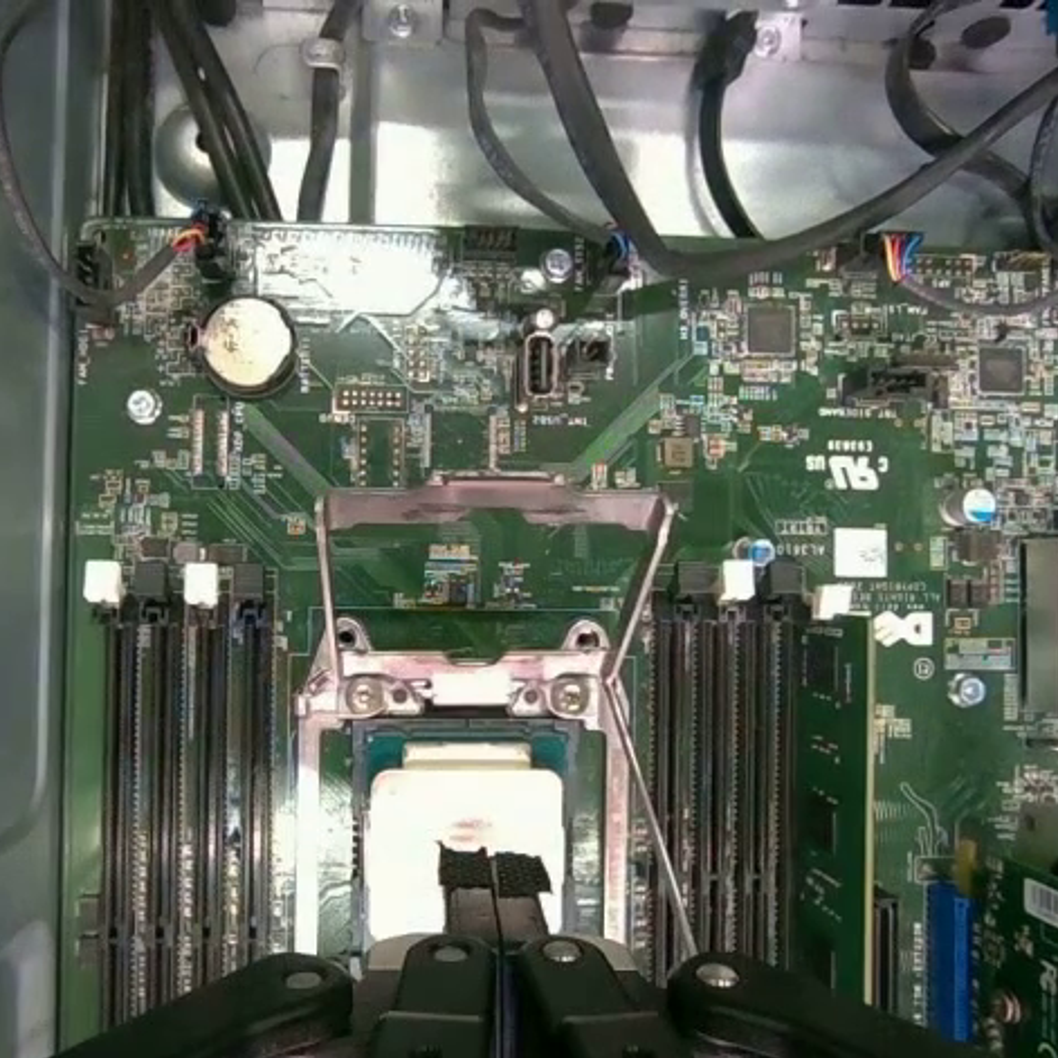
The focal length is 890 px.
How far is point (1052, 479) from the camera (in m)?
0.218
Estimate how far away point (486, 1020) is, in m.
0.095
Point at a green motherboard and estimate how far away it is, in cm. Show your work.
Pixel: (818, 425)
Edge pixels: (68, 634), (1023, 634)
Apparent span = 1023 - 68 = 955 px
True span ≈ 22.8 cm
Distance from the camera = focal length × true span / apparent span = 890 × 22.8 / 955 = 21.2 cm
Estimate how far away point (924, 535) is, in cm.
21.5
